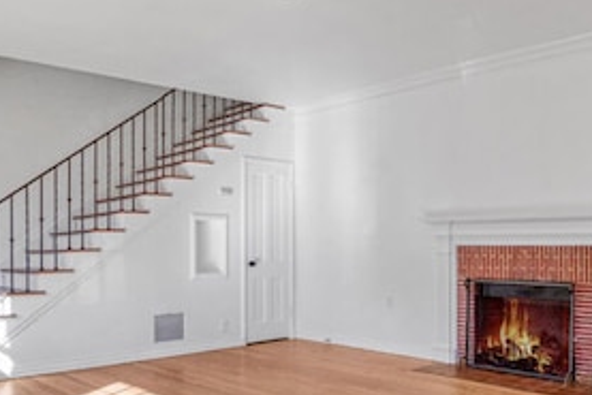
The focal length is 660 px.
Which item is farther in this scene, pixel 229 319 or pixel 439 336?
pixel 229 319

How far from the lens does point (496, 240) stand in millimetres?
5960

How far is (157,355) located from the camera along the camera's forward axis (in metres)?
7.10

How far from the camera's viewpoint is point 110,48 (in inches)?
233

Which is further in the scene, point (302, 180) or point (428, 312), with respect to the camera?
point (302, 180)

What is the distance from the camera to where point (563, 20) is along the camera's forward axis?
4.97 meters

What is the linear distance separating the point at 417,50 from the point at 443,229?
1750 mm

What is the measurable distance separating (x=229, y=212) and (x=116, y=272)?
149 centimetres

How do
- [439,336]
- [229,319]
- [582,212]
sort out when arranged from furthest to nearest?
[229,319]
[439,336]
[582,212]

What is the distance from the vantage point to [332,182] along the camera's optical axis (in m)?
7.84

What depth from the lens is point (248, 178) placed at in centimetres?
797

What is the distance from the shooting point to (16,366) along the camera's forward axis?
622cm

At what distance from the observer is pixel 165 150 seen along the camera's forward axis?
8623 millimetres

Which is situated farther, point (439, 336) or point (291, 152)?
point (291, 152)

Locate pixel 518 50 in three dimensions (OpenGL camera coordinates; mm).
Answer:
(1971, 1290, -5750)

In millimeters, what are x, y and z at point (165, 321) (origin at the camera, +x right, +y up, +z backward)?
(-1380, -1356, -7254)

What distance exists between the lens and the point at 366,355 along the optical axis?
22.5 feet

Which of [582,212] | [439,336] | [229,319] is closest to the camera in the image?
[582,212]

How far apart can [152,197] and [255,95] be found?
1.61m

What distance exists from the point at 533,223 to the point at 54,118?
208 inches

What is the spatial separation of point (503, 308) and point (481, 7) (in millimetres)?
2791

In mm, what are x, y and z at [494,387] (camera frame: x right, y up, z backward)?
(1660, -1584, -5258)

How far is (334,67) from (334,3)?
1705 mm
